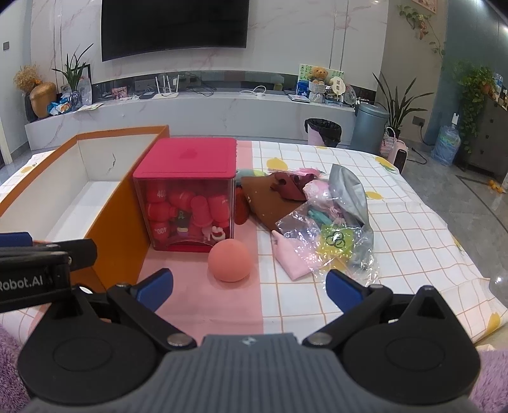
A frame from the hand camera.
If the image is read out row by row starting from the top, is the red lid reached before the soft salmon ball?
Yes.
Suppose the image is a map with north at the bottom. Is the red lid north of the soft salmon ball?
No.
